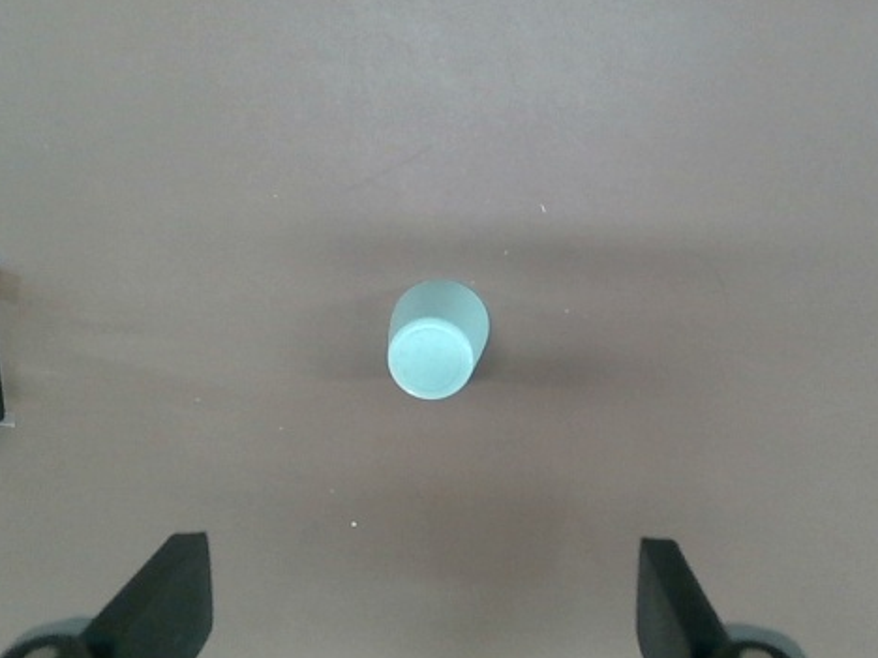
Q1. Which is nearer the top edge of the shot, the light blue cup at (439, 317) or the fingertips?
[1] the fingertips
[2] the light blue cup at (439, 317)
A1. 2

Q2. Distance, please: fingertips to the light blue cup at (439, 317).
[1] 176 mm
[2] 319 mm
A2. 2

